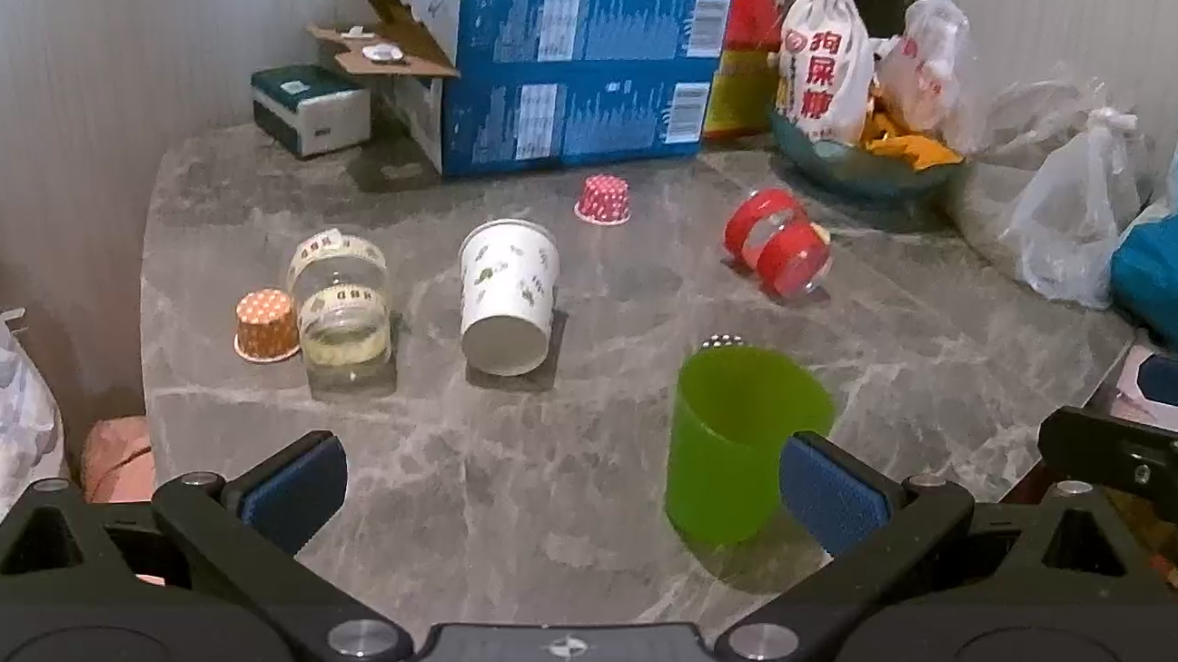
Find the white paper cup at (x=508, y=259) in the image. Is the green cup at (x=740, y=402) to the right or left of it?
Right
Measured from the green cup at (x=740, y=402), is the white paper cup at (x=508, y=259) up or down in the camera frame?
Up
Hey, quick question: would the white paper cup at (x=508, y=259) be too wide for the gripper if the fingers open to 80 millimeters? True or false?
False
